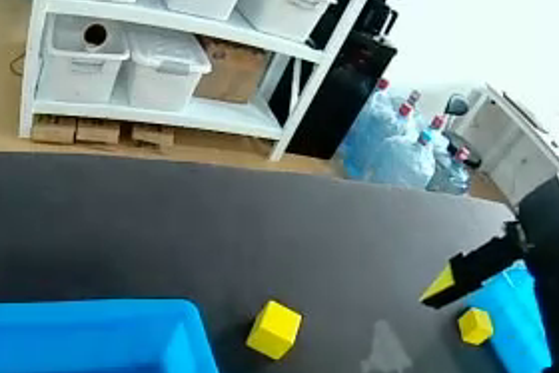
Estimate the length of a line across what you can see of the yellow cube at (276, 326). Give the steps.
Physical size ≈ 4.2 cm
Endpoints: (263, 354), (286, 308)
Apparent size = √((286 - 263)² + (354 - 308)²) = 51 px
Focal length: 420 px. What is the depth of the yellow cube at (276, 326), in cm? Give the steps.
Depth = focal length × physical size / apparent size = 420 × 4.2 / 51 = 34.6 cm
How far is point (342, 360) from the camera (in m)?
0.36
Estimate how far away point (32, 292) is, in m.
0.29
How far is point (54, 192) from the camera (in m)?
0.36
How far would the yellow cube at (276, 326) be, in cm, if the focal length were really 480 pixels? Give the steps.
Depth = focal length × physical size / apparent size = 480 × 4.2 / 51 = 39.5 cm
